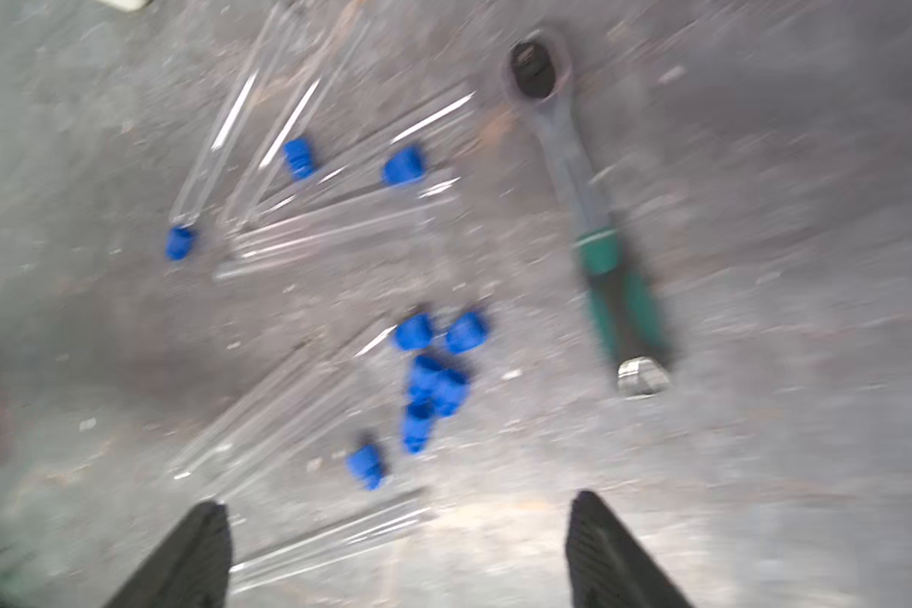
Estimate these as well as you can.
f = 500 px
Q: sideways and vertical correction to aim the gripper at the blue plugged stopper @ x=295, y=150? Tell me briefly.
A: 2.4 inches to the left and 0.3 inches up, then it's aligned.
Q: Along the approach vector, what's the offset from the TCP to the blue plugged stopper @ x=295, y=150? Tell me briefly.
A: About 9.2 inches.
